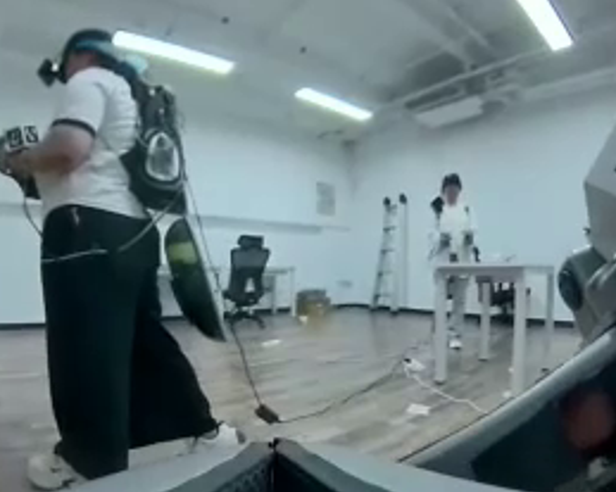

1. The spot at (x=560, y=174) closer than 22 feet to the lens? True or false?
true
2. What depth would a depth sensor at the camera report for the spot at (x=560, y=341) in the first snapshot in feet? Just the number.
10.1
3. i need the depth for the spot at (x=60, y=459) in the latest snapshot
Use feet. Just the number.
2.8
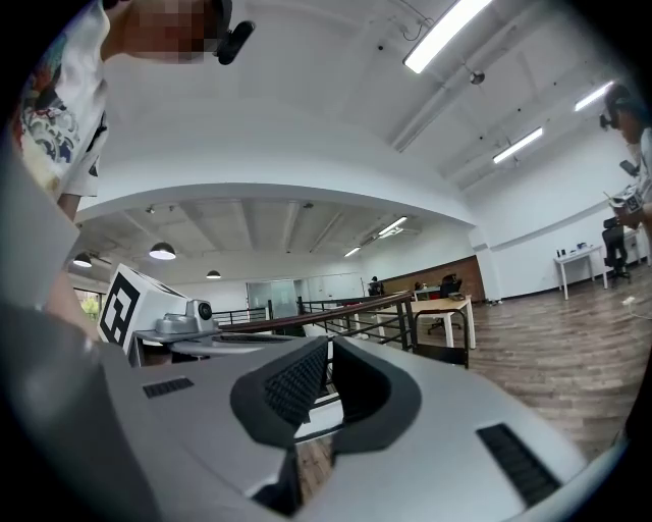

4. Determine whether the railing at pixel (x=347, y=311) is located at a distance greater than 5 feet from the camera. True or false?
false
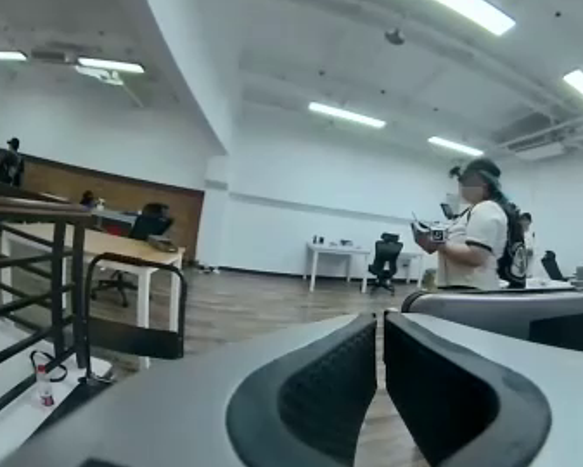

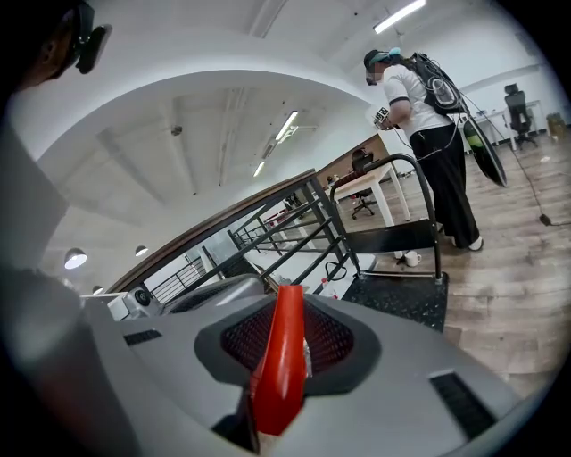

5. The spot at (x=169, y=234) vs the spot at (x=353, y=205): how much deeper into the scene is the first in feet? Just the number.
4.1
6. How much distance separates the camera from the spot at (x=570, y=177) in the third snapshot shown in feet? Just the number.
8.7
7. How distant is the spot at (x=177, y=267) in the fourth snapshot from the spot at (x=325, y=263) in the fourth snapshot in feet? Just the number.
20.0
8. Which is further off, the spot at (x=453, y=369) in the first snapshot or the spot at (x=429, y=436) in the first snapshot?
spot at (x=453, y=369) in the first snapshot
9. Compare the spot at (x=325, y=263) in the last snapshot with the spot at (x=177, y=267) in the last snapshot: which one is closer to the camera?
spot at (x=325, y=263) in the last snapshot
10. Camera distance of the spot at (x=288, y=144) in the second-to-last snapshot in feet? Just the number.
15.5
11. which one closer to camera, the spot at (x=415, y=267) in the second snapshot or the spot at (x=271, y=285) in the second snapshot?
spot at (x=415, y=267) in the second snapshot
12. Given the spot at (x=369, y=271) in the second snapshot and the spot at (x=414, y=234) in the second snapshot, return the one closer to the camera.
spot at (x=414, y=234) in the second snapshot
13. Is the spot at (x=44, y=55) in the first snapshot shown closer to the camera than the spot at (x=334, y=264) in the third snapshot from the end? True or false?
true
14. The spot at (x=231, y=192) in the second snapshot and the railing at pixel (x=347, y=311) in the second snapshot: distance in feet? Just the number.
4.7
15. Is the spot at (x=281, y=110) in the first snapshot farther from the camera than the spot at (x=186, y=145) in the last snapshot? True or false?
true
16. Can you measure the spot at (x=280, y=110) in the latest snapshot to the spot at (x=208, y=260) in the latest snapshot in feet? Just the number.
18.4
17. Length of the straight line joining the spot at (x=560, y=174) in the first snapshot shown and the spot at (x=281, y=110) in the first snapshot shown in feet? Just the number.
12.3
